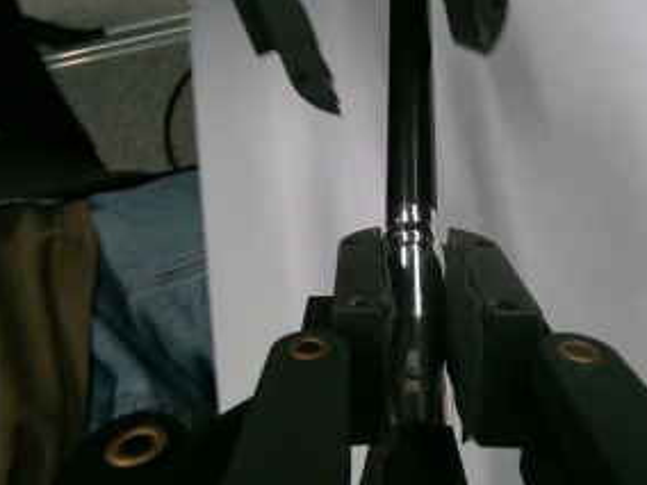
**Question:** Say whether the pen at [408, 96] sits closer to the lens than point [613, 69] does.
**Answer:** Yes

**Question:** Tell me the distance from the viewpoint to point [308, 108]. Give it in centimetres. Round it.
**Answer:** Approx. 23 cm

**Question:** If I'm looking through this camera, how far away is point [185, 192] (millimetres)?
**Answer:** Approx. 342 mm

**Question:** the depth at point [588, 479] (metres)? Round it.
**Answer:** Approx. 0.05 m

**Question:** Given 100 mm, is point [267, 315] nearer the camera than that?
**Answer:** No

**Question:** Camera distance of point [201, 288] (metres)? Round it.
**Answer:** Approx. 0.30 m

